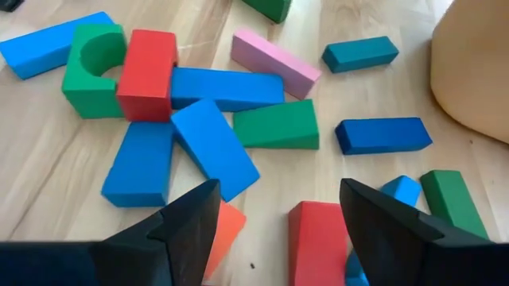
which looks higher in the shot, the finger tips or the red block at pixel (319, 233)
The finger tips are higher in the shot.
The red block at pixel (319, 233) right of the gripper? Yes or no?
Yes.
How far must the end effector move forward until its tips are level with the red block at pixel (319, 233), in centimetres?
Looks like 2.0cm.
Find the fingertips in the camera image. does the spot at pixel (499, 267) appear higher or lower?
The spot at pixel (499, 267) is lower in the camera image.
